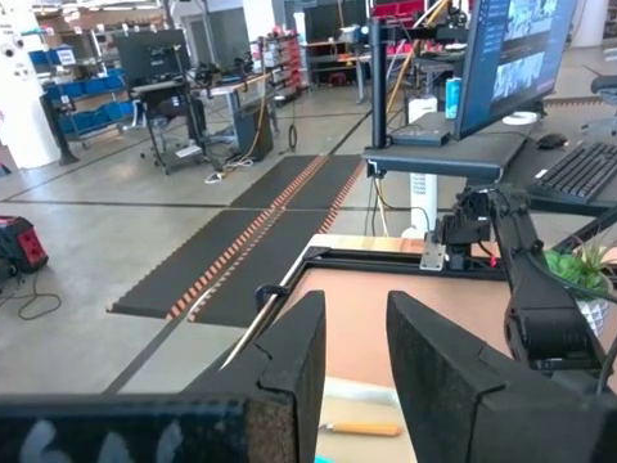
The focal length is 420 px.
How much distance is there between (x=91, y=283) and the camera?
294.1cm

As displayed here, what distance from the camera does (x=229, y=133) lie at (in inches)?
210.22

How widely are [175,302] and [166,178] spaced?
2.62m

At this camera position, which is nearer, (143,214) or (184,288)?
(184,288)

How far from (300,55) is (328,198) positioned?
3.67 metres

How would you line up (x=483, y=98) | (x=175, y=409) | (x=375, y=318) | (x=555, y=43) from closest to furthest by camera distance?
1. (x=175, y=409)
2. (x=375, y=318)
3. (x=483, y=98)
4. (x=555, y=43)

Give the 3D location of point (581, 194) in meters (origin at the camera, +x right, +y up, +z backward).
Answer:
(0.693, 0.093, -1.033)

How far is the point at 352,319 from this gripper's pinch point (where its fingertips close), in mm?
764

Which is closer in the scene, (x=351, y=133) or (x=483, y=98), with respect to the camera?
(x=483, y=98)

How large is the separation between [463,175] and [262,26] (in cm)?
593.5

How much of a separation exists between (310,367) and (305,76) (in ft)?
22.77

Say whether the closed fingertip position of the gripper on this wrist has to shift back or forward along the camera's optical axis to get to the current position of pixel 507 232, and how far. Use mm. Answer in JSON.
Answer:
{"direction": "forward", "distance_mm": 406}

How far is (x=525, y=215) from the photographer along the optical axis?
52.4 centimetres

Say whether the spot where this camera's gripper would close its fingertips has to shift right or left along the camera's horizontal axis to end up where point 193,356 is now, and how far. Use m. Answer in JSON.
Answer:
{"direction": "left", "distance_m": 0.601}

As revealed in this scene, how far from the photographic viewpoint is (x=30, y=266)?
317.5 centimetres

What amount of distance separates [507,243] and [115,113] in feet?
22.30

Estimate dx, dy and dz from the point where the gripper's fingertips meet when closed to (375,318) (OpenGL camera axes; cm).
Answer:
(12.5, -15.7, -73.6)

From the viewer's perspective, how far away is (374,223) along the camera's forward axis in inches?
124.97

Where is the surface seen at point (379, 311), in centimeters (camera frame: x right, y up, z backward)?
(14.8, -16.7, -86.1)

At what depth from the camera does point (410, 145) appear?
55.07 inches

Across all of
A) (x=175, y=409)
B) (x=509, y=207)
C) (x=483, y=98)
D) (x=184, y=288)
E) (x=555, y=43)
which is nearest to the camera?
(x=175, y=409)

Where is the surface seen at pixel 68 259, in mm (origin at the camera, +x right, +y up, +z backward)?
(-1910, -221, -3339)

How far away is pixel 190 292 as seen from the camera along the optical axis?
8.740ft

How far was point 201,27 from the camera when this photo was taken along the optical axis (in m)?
5.89

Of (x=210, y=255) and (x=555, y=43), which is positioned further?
(x=210, y=255)

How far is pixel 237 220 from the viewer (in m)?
3.54

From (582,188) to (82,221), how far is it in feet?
13.46
